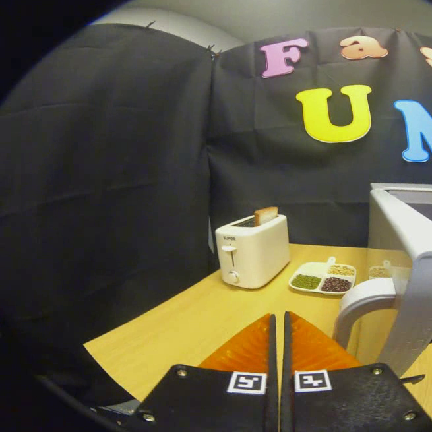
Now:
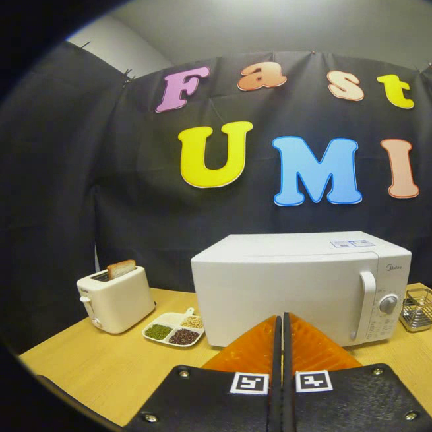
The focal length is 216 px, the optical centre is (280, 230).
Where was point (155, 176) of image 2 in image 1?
[278, 133]
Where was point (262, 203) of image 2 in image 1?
[389, 159]
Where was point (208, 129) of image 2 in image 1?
[327, 91]
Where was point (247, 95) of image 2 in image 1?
[355, 63]
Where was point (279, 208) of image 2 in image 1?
[407, 163]
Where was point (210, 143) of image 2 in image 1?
[332, 103]
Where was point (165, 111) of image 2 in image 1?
[274, 76]
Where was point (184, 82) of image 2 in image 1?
[284, 52]
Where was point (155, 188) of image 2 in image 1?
[281, 145]
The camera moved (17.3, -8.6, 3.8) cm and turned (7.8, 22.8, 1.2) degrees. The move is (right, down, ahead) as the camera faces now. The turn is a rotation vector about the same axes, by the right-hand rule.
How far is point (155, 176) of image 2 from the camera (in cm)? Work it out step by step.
Match in image 1: (278, 133)
Lens distortion: too large to triangulate
Depth by eye ≈ 74.3 cm
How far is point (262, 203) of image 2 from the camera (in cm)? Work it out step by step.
Match in image 1: (389, 159)
Lens distortion: too large to triangulate
Depth by eye ≈ 79.5 cm
